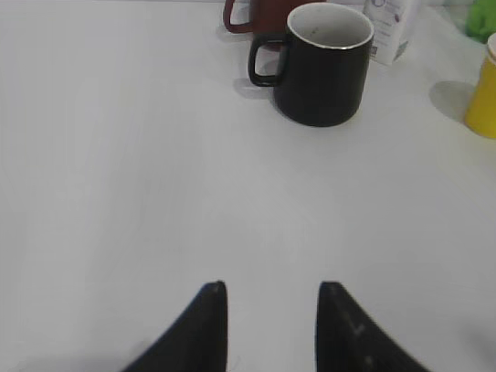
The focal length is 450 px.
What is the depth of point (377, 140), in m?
0.437
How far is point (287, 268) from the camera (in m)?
0.333
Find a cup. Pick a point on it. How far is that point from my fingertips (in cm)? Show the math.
Where the fingertips would meet: at (271, 325), depth ≈ 12.0 cm
Cup: at (318, 81), depth ≈ 40.9 cm
Ahead = object depth - fingertip depth = 40.9 - 12.0 = 28.9 cm
Right of the fingertips ≈ 4.9 cm
Down from the fingertips ≈ -13.6 cm
Distance = √(ahead² + right² + down²) = √(28.9² + 4.9² + (-13.6)²) = 32.3 cm
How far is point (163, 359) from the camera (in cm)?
8.0
